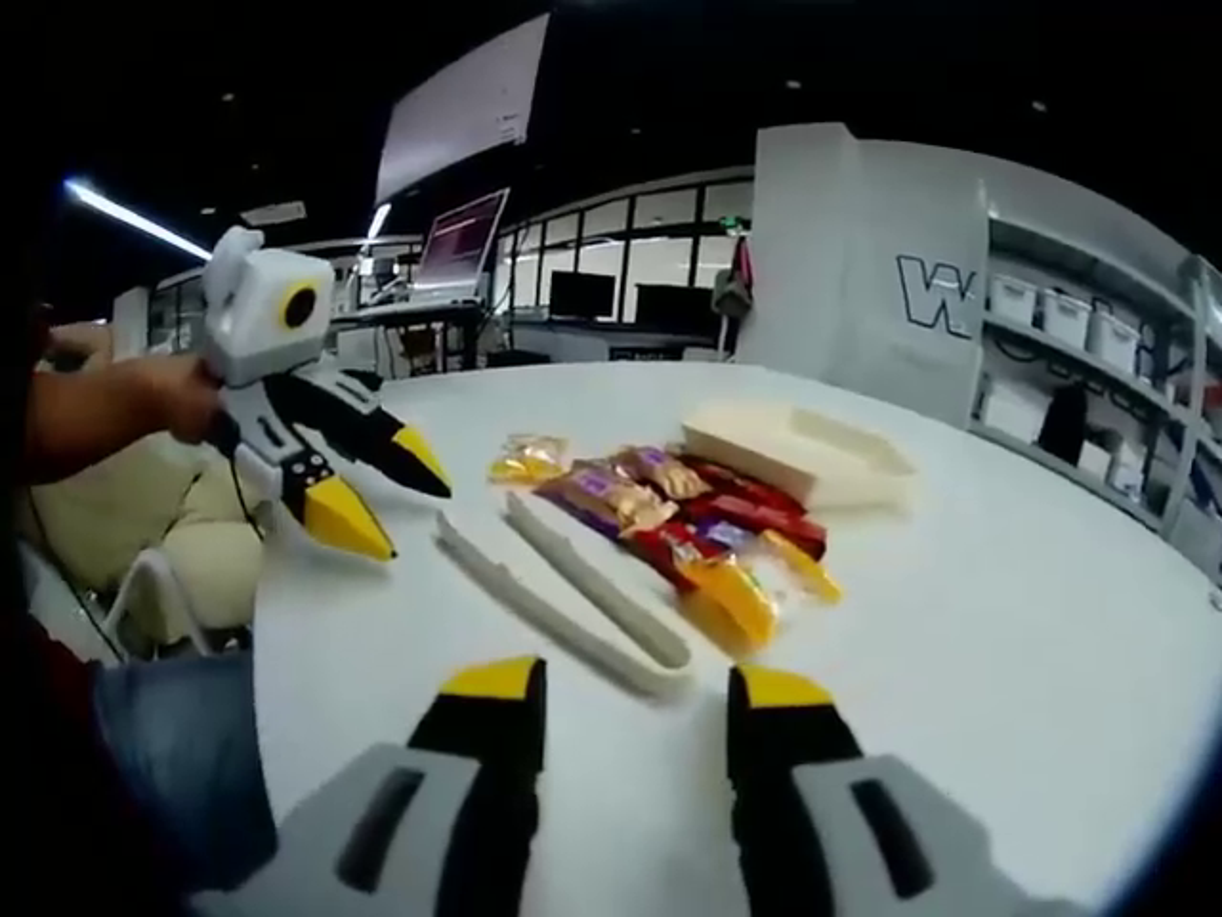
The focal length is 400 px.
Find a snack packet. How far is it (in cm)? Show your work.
Location: (531, 459)
Edges: (499, 457), (562, 461)
Size in the image = √((562 − 499)² + (461 − 457)²) = 63 px
True size ≈ 4.5 cm
Depth = focal length × true size ÷ size in the image = 400 × 4.5 ÷ 63 = 28.6 cm
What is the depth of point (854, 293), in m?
2.126
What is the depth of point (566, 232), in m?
4.523
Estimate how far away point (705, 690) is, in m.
0.125
